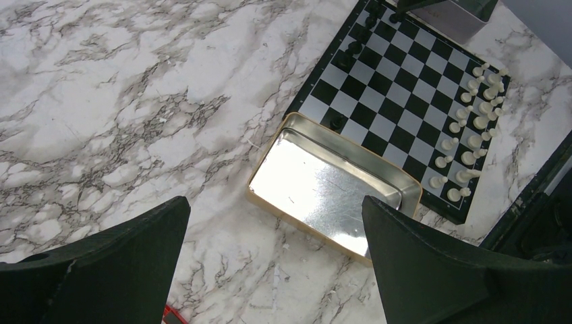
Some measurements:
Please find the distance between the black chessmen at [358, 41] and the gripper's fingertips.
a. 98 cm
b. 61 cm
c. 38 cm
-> c
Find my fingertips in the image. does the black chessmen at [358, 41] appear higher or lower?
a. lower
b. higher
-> b
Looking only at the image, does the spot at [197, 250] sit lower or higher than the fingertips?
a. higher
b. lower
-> b
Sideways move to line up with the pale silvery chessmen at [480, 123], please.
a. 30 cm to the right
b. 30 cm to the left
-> a
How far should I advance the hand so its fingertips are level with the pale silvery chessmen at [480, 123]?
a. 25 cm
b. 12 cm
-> a
